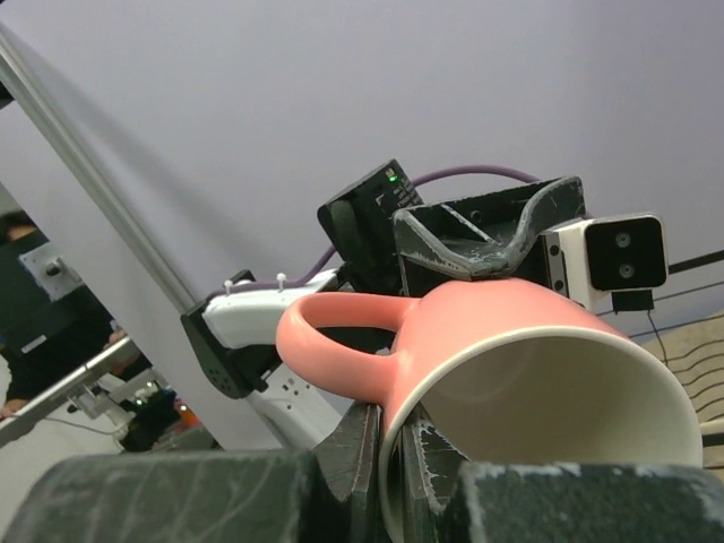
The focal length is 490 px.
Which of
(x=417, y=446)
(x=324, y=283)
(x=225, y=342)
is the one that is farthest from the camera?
(x=225, y=342)

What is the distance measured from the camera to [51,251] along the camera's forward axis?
1.104 m

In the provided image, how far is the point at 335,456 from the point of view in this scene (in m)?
0.089

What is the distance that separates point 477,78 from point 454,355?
661mm

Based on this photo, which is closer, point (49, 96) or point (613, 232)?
point (613, 232)

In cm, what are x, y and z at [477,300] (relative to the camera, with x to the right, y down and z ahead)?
(3.4, 0.9, 14.3)

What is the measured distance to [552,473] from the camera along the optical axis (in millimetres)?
33

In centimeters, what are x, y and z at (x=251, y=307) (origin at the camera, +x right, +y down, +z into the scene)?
(-10.5, 3.4, 48.0)

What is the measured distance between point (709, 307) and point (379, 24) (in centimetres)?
67.1

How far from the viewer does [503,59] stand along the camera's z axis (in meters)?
0.674

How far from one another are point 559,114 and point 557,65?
0.221 feet

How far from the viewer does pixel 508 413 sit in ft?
0.588

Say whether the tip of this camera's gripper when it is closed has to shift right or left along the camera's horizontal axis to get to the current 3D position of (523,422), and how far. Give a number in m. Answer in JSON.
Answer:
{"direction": "right", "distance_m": 0.051}

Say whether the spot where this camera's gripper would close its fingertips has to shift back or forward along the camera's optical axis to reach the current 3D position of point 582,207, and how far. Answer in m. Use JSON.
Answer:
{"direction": "forward", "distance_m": 0.109}

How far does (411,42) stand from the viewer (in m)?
0.683

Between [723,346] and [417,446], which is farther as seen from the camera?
[723,346]

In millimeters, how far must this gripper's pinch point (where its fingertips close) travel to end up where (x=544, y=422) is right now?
64

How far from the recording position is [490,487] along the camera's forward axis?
38 mm

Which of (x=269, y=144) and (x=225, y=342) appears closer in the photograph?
(x=225, y=342)

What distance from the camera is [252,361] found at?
0.566 metres

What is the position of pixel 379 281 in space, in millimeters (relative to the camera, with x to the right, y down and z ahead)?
(12, 7, 334)

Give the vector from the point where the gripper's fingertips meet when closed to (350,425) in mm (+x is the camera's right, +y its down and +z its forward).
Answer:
(-11, -4, -38)

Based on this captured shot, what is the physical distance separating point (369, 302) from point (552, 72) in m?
0.635

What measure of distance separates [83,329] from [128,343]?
101 mm

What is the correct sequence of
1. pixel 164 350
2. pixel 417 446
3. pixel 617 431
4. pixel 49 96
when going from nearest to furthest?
pixel 417 446 < pixel 617 431 < pixel 49 96 < pixel 164 350

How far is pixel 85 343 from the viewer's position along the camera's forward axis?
1.199 m

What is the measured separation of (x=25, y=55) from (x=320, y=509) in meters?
0.946
